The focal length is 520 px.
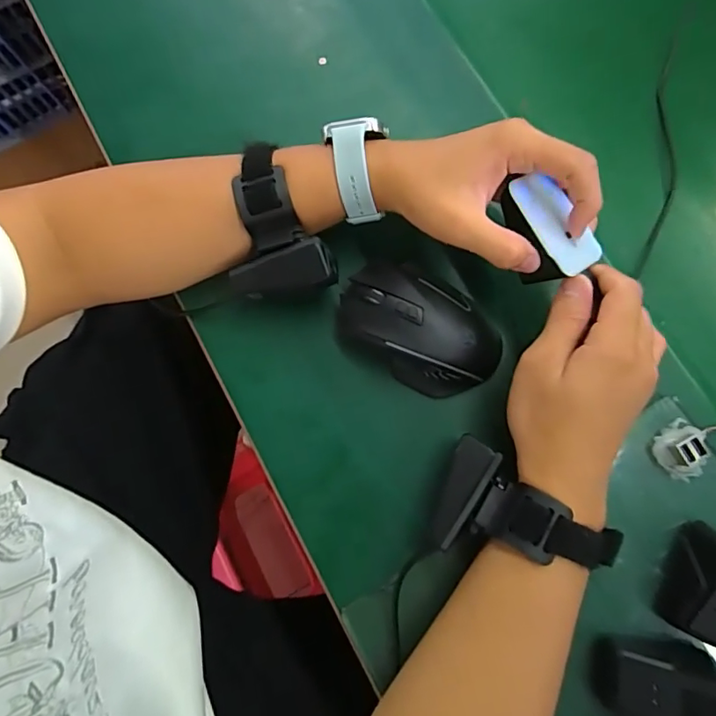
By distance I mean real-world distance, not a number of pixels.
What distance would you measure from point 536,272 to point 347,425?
0.549 feet

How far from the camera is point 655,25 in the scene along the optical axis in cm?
42.2

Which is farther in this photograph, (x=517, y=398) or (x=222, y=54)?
(x=222, y=54)

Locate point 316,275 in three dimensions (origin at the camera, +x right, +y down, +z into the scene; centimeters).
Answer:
(-2.7, -5.5, 33.8)

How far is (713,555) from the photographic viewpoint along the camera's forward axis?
0.31 metres

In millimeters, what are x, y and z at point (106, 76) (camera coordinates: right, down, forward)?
(-212, -239, 433)

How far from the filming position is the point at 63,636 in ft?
1.07

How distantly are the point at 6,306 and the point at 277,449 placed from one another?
0.611 feet

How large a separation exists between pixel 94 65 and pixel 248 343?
28.3 cm

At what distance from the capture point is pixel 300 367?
379mm

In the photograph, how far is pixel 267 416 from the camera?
14.89 inches

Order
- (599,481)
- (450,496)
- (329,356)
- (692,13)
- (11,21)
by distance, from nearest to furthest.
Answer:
(599,481)
(450,496)
(329,356)
(692,13)
(11,21)

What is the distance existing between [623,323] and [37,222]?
36.0cm

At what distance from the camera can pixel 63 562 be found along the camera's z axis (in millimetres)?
325

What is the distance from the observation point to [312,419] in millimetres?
377

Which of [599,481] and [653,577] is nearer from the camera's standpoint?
[599,481]

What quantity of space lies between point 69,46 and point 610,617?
606 millimetres

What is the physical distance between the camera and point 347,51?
1.398 feet

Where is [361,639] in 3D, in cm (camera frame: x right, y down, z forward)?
(0.3, 17.9, 34.2)

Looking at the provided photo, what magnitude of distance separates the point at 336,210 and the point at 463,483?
19.6cm

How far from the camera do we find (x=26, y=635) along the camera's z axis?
30.3 centimetres

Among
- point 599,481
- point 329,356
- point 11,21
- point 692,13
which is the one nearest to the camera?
point 599,481

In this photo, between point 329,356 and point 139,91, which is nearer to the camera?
point 329,356
